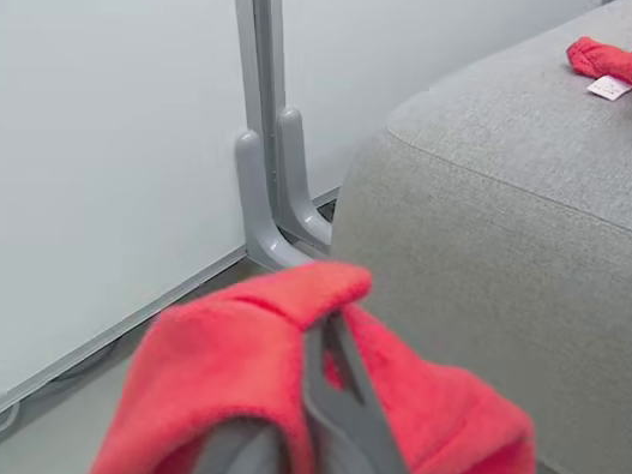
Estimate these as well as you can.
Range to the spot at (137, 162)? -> 0.638 meters
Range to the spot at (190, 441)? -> 0.078 meters
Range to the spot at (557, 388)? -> 0.438 meters
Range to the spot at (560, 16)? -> 1.287 meters
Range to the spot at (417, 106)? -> 0.551 meters
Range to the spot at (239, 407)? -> 0.074 meters
